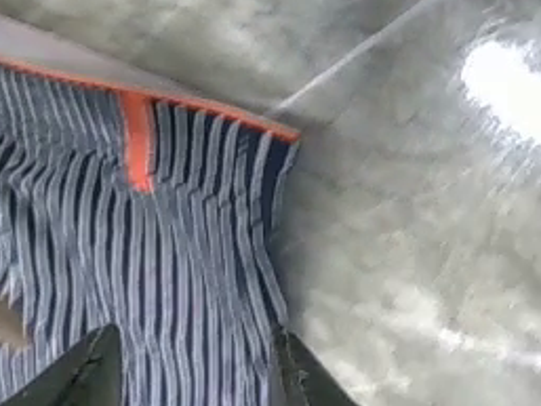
estimated depth of the spot at (525, 333)	0.184 m
extra camera distance the spot at (125, 306) compared to the spot at (403, 253)	0.071 m
camera-to-spot at (278, 5) distance	0.209 m
3D distance between the spot at (7, 312) and the spot at (525, 333)	0.115 m
the spot at (527, 392) depth value	0.186 m
line length the spot at (527, 392) to the spot at (278, 5)	0.109 m
the spot at (403, 253) to the spot at (474, 5) straight line	0.059 m
